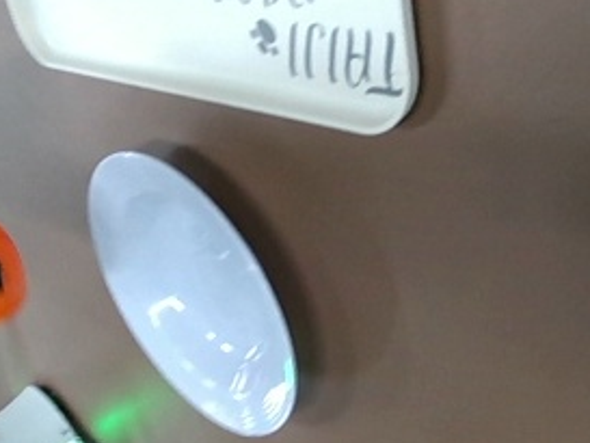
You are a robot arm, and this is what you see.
Query: Tell me how far into the scene the spot at pixel <277, 173> sits, measured from the camera.
A: 19.5 inches
B: 8.6 inches
C: 5.7 inches
D: 13.0 inches
Result: A
Query: What's the depth to the spot at pixel <489, 35>?
A: 13.5 inches
B: 3.3 inches
C: 5.3 inches
D: 8.5 inches
Result: A
Query: I need to know which of the spot at pixel <325, 372> and the spot at pixel <258, 7> is farther from the camera.
A: the spot at pixel <258, 7>
B: the spot at pixel <325, 372>
Result: B
Query: What distance separates the spot at pixel <11, 333> from the camera?
A: 43.1 inches
B: 139.8 inches
C: 77.6 inches
D: 251.8 inches
Result: A
Query: Say whether the spot at pixel <366, 46> is located less than 31 inches from the camera that shot this.
A: Yes
B: No
Result: A
Query: Tell me how far it is between the spot at pixel <366, 46> and the spot at pixel <325, 372>.
A: 44.6 inches
B: 9.7 inches
C: 20.7 inches
D: 95.7 inches
Result: B
